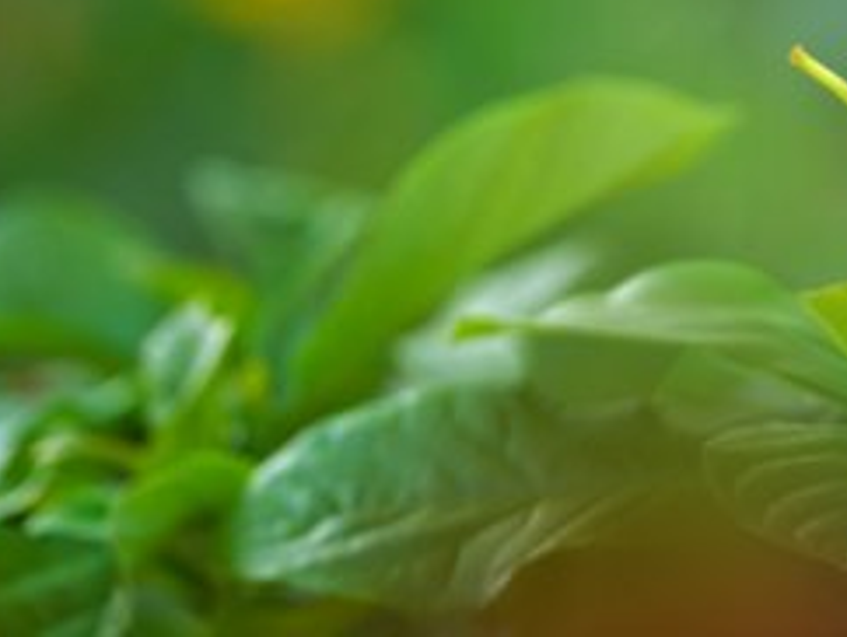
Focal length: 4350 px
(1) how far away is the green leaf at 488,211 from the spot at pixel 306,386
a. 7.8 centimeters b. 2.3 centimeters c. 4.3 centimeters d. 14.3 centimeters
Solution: a.
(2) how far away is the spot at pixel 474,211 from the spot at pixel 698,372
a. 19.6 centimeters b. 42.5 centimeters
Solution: a.
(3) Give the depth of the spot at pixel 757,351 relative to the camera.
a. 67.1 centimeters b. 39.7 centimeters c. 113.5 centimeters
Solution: c.
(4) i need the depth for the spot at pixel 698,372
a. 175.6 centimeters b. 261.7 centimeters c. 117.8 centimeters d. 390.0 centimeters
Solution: c.
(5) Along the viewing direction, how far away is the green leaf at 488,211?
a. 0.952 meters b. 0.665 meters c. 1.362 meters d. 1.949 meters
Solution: c.
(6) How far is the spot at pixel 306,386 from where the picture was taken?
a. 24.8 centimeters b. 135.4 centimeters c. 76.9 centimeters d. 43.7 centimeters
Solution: b.
